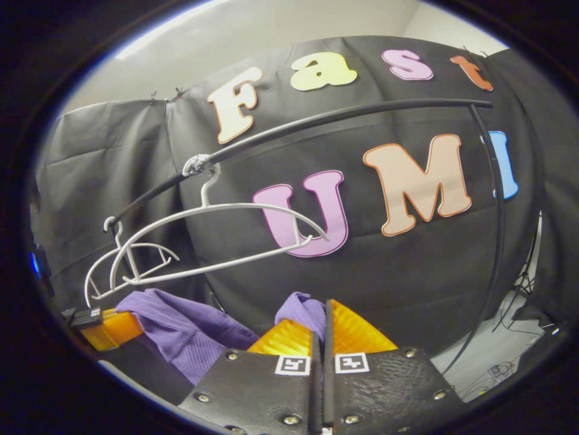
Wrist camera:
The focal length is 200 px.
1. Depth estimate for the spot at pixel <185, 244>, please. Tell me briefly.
About 647mm from the camera.
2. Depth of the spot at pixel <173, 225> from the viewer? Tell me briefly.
The depth is 596mm.
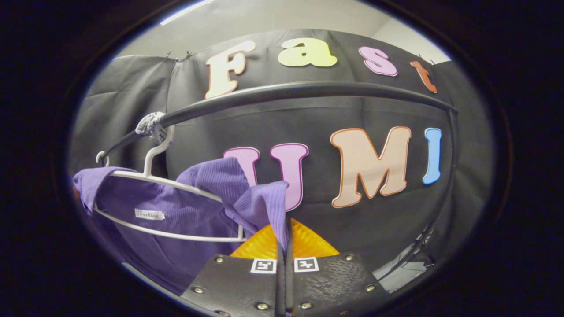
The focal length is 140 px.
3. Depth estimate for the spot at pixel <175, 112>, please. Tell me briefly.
About 104mm from the camera.
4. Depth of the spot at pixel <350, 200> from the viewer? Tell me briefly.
The depth is 437mm.
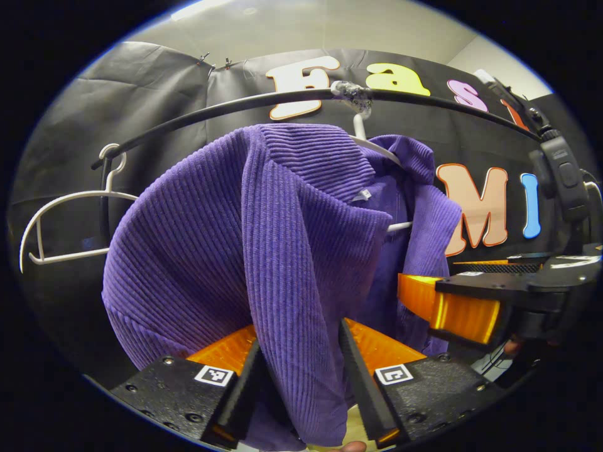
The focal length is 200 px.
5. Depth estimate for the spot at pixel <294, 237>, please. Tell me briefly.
About 96mm from the camera.
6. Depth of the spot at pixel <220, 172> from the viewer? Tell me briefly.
The depth is 101mm.
